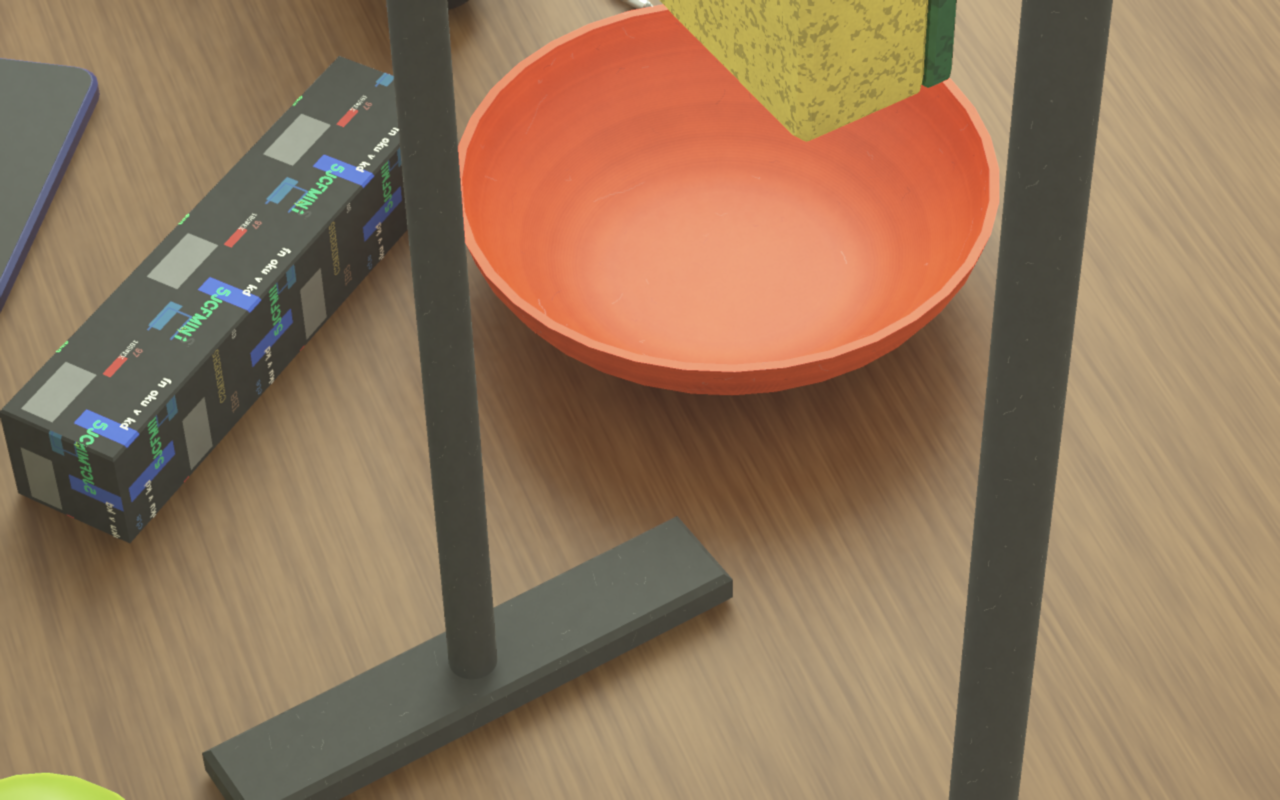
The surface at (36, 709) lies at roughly 0.924 m from the camera.
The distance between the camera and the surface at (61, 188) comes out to 1.076 m.
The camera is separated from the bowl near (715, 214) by 1.056 m.
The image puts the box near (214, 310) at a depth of 0.980 m.
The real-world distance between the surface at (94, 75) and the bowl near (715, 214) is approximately 0.225 m.
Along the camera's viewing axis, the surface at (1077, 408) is 0.999 m out.
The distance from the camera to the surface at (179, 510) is 0.976 m.
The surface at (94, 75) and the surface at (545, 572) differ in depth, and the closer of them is the surface at (545, 572).
